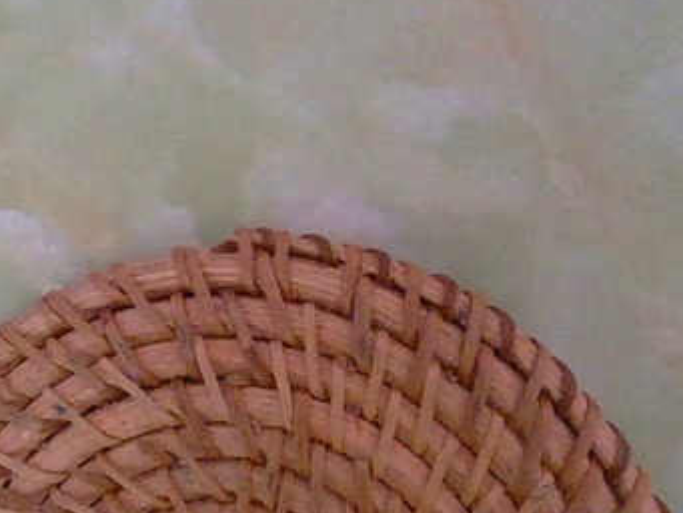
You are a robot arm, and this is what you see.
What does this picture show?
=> It shows part of a round, brown woven item, like a coaster or mat, on a pale green mottled surface.
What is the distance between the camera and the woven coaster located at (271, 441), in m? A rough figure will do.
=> 0.09 m
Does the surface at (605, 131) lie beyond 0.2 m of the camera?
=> no
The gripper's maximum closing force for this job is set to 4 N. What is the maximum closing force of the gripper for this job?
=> The maximum closing force is 4 N.
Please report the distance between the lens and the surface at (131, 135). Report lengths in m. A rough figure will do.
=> 0.10 m
